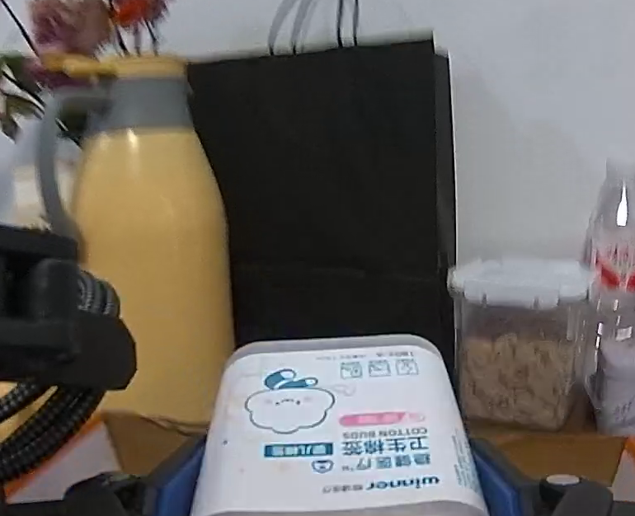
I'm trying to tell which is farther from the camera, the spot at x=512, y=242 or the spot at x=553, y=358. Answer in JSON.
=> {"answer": "spot at x=512, y=242"}
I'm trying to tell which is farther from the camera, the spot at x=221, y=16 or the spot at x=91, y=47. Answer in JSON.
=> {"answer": "spot at x=221, y=16"}
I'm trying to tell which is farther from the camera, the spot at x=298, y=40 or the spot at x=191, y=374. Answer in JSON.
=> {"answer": "spot at x=298, y=40"}
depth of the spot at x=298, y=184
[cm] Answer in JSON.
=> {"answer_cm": 54.7}
